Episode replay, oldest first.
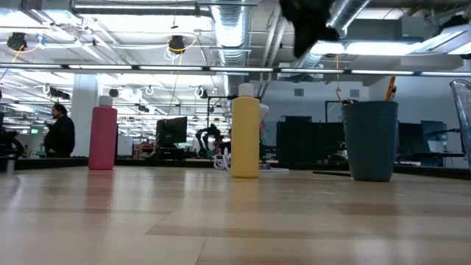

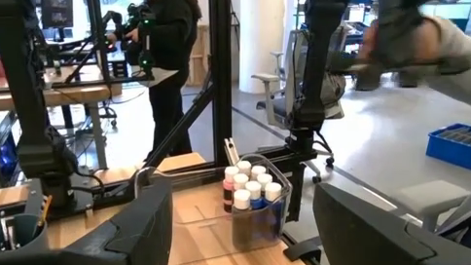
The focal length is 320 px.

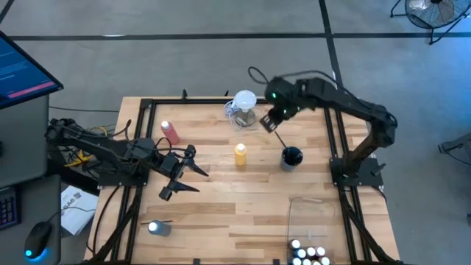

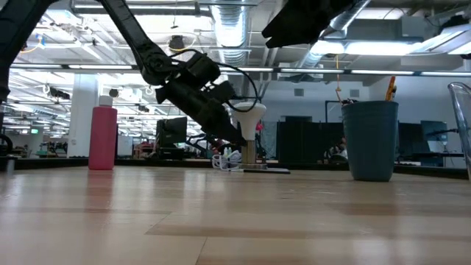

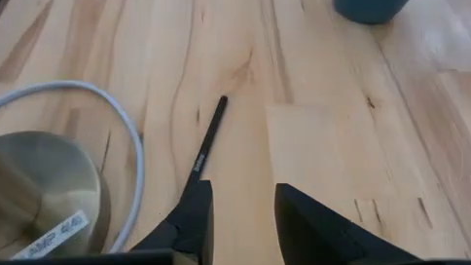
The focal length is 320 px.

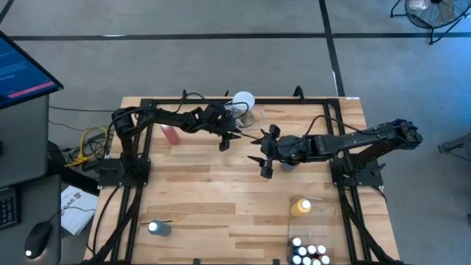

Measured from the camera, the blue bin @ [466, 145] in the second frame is 2.6 metres away.
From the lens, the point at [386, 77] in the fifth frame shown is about 0.2 metres away.
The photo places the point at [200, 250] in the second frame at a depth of 0.5 metres.
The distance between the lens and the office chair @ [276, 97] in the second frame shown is 2.4 metres.
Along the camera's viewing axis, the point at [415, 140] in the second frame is 3.2 metres out.
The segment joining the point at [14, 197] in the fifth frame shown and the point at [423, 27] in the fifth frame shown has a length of 0.3 metres.
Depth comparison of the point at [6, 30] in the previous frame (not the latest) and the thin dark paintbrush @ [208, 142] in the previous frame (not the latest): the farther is the point at [6, 30] in the previous frame (not the latest).
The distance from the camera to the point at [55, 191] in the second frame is 0.6 metres.
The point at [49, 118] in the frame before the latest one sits 0.2 metres from the camera.
